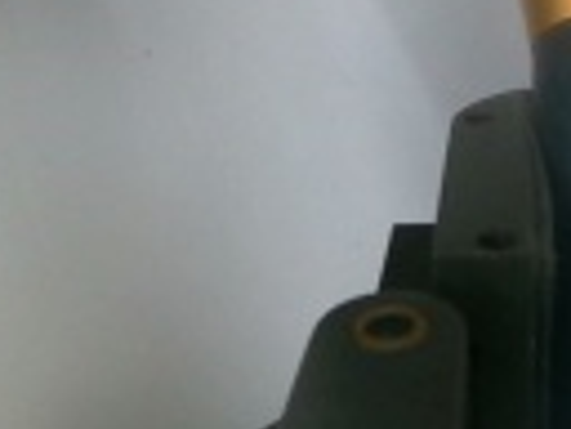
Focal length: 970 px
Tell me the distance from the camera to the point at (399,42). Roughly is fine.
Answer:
0.20 m
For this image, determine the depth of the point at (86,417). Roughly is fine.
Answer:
0.19 m
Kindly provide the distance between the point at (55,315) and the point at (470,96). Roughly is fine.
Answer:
0.09 m
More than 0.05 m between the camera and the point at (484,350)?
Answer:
yes
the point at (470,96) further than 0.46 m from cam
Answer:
no
